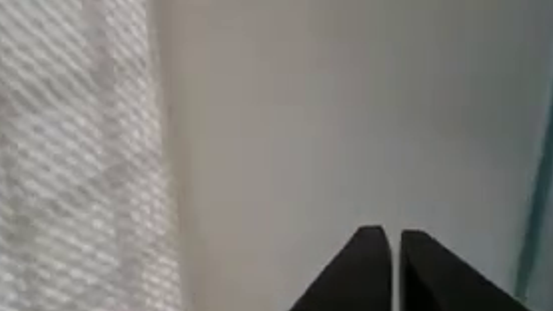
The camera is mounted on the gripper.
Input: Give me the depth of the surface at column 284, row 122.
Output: 147 mm
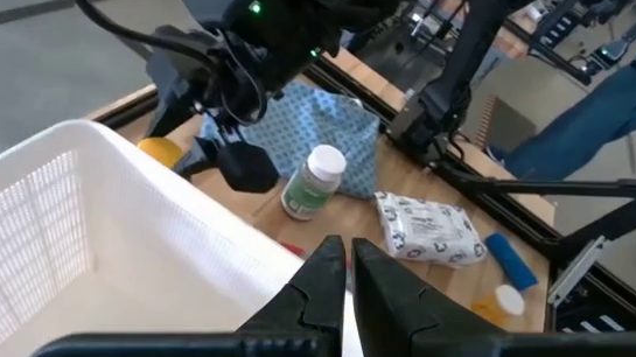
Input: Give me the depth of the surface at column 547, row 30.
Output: 1592 mm
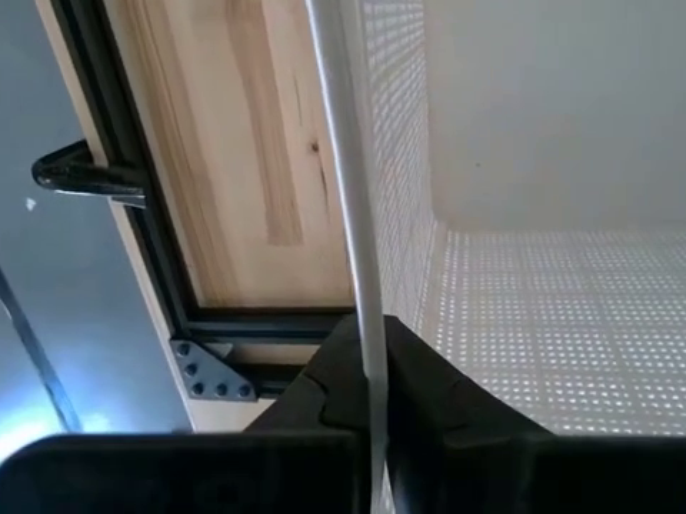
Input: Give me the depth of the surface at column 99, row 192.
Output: 283 mm
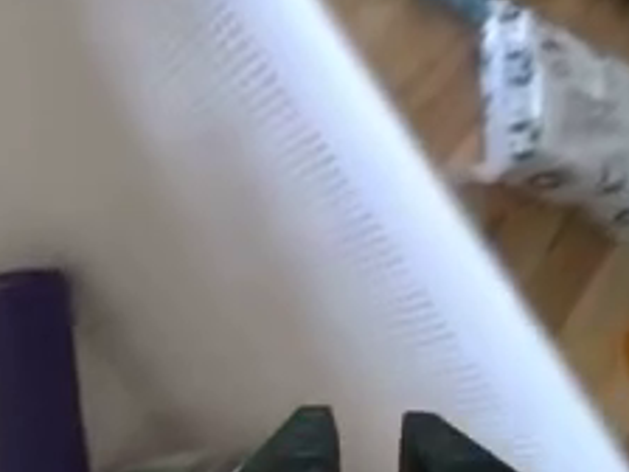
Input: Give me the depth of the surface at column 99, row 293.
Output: 382 mm
